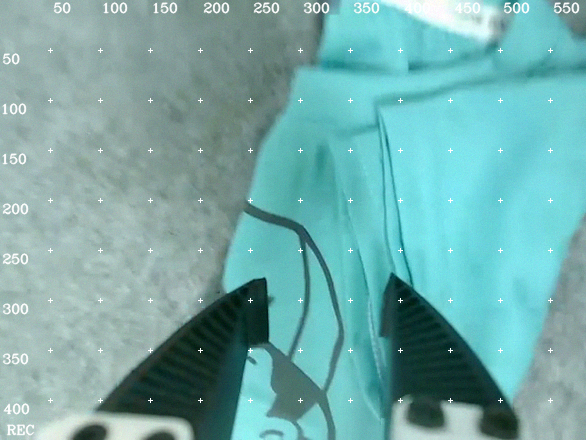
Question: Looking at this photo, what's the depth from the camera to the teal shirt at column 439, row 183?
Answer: 155 millimeters

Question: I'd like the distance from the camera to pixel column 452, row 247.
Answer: 154 millimeters

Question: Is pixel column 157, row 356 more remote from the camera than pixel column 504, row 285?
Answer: No

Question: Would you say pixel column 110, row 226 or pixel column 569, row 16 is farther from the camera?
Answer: Pixel column 110, row 226

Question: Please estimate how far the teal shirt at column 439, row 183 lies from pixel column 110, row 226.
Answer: 149 millimeters

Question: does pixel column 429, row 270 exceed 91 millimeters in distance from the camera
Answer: Yes

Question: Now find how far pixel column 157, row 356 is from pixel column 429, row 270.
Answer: 101 millimeters

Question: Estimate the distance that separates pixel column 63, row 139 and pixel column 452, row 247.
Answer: 179 millimeters

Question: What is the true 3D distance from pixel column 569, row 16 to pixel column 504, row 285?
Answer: 106 millimeters

